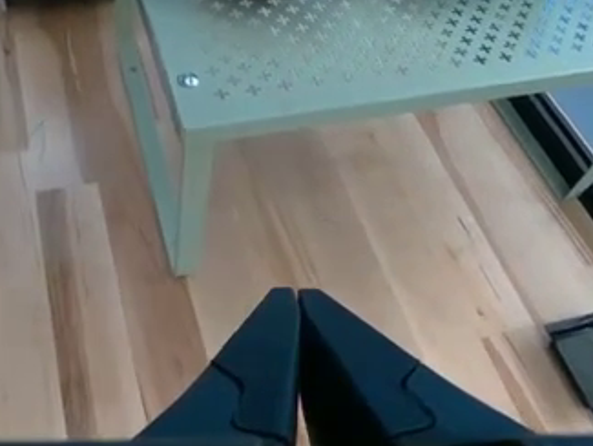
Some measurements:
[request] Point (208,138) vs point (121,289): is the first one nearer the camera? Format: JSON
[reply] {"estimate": true}
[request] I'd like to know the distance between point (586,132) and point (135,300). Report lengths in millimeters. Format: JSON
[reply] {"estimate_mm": 390}
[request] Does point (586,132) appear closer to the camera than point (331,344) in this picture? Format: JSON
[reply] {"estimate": false}
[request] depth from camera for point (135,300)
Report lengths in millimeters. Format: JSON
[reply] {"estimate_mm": 373}
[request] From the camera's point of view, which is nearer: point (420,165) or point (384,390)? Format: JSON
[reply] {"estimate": "point (384,390)"}
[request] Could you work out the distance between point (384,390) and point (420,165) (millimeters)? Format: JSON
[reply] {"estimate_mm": 424}
